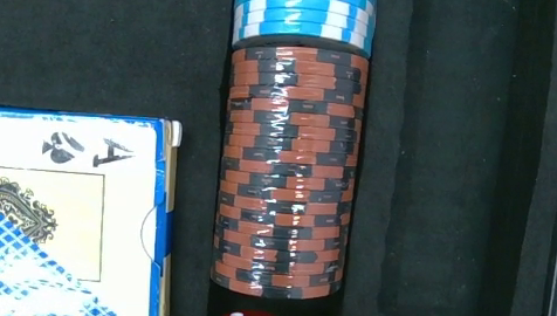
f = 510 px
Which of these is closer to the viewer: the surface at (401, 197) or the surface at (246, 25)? the surface at (246, 25)
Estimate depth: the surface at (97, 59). 151 mm
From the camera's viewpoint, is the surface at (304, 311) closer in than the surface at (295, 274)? no
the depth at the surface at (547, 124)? 153 mm
